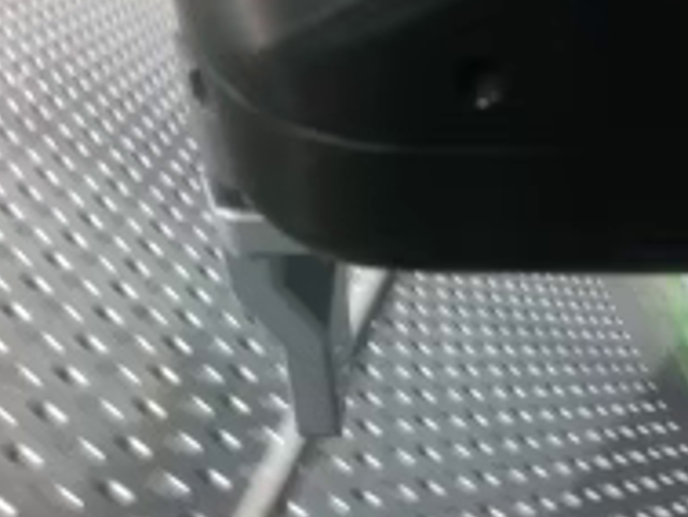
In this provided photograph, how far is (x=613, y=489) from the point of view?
0.368 meters

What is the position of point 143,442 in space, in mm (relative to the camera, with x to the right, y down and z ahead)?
(-48, 44, 268)

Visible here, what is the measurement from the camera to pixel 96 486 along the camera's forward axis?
0.244 m

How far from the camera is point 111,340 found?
1.004ft

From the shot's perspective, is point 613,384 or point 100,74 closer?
point 613,384

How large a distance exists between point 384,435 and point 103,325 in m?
0.085

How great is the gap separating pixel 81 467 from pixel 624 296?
433mm

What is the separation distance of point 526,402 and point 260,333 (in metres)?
0.110

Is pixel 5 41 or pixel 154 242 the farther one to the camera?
pixel 5 41

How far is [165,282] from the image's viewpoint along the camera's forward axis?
35.6cm

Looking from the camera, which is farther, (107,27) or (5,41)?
(107,27)

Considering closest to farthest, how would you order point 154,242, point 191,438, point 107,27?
point 191,438, point 154,242, point 107,27

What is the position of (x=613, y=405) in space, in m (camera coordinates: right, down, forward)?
(0.111, 0.060, 0.444)

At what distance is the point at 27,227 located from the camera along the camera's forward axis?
348mm

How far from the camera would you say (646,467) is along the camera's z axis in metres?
0.399

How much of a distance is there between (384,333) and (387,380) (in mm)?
40

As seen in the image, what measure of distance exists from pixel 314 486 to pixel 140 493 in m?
0.051

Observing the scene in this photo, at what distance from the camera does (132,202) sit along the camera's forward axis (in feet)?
1.333

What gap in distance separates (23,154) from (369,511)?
0.632ft

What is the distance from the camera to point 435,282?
482 millimetres

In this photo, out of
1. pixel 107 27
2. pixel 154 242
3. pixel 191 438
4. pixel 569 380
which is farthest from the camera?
pixel 107 27

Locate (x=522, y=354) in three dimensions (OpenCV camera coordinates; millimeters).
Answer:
(73, 40, 450)

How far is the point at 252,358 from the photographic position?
0.334m
